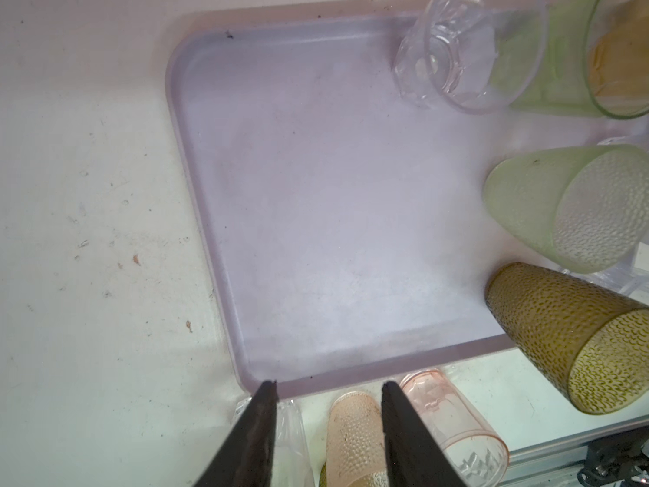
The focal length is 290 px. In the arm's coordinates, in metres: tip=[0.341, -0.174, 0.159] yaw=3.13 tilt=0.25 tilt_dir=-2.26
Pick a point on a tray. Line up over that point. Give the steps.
Tray: pixel (357, 246)
Where the gripper would land: (295, 254)
Gap right in the image ~ 0.050 m
Gap up in the image ~ 0.005 m
Image right, in the arm's axes = (cos(yaw), sin(yaw)) = (cos(3.13), sin(3.13)) = (-1.000, 0.012)
Image up, in the arm's axes = (-sin(yaw), cos(yaw)) = (-0.012, -1.000)
Move = gap right * image right + gap up * image up = 0.050 * (-1.000, 0.012) + 0.005 * (-0.012, -1.000) = (-0.050, -0.004) m
Goal = tip + move = (0.341, -0.174) + (-0.050, -0.004) = (0.291, -0.178) m
Length of the move = sqrt((-0.050)**2 + (-0.004)**2) = 0.050 m
Lined up before moving (within 0.02 m)? 0.050 >= 0.02, so no
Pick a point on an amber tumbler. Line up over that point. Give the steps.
Amber tumbler: pixel (597, 340)
Where the gripper would land: (295, 254)
Gap right in the image ~ 0.174 m
Gap up in the image ~ -0.029 m
Image right, in the arm's axes = (cos(yaw), sin(yaw)) = (cos(3.13), sin(3.13)) = (-1.000, 0.012)
Image up, in the arm's axes = (-sin(yaw), cos(yaw)) = (-0.012, -1.000)
Move = gap right * image right + gap up * image up = 0.174 * (-1.000, 0.012) + (-0.029) * (-0.012, -1.000) = (-0.174, 0.031) m
Goal = tip + move = (0.341, -0.174) + (-0.174, 0.031) = (0.167, -0.143) m
Length of the move = sqrt((-0.174)**2 + 0.031**2) = 0.177 m
Lined up before moving (within 0.02 m)? 0.177 >= 0.02, so no
